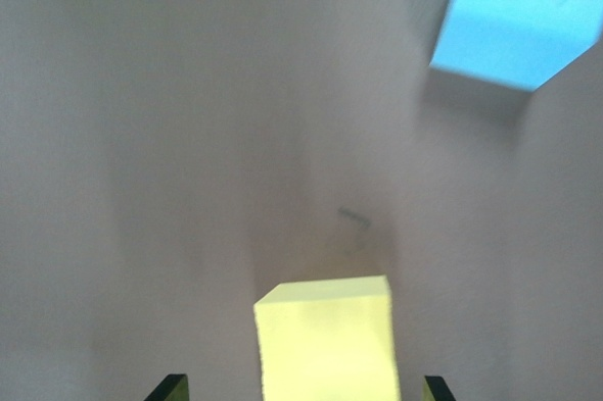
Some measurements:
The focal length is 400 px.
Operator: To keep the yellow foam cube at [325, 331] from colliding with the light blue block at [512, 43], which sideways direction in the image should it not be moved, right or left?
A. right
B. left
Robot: A
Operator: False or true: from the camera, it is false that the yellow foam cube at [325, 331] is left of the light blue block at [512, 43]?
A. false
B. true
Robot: A
